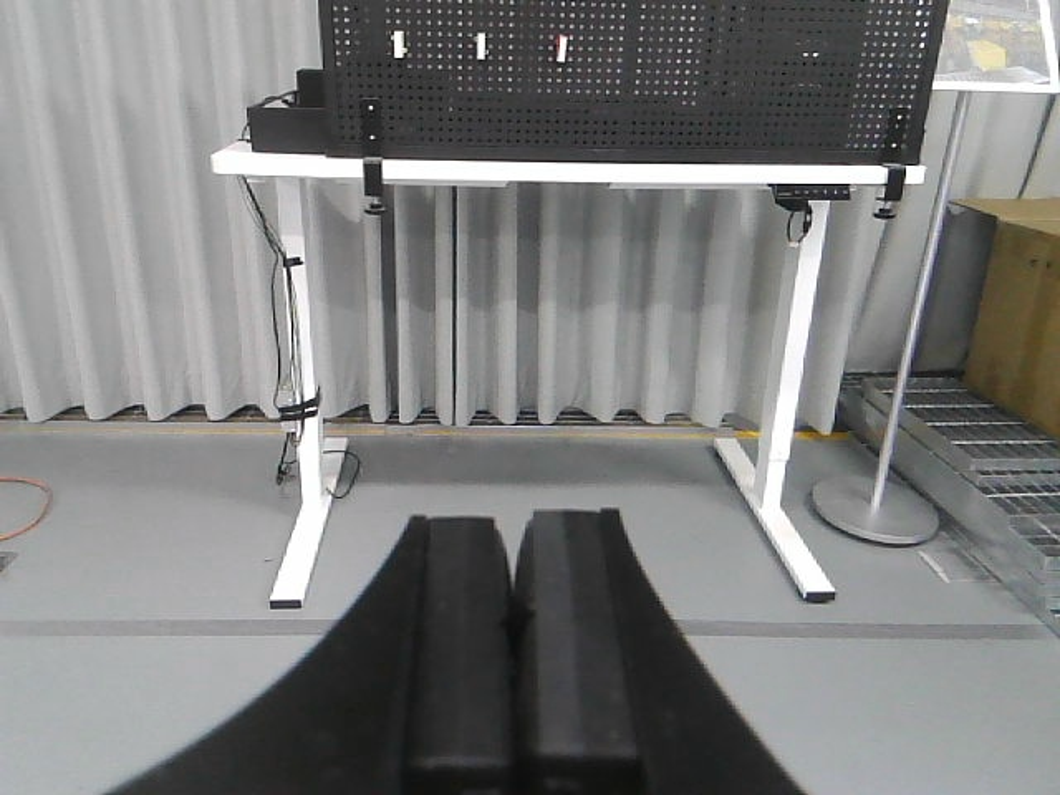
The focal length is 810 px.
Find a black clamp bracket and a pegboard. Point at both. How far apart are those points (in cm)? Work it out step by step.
Black clamp bracket: pixel (370, 106), depth ≈ 130.1 cm
Pegboard: pixel (664, 81), depth ≈ 131.9 cm
Gap across the image ≈ 47.4 cm
Depth gap = 131.9 - 130.1 = 1.8 cm
Total distance = sqrt(gap across the image^2 + depth gap^2) = sqrt(47.4^2 + 1.8^2) = 47.4 cm
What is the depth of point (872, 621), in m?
1.57
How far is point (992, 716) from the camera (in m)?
1.35
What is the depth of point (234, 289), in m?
2.18
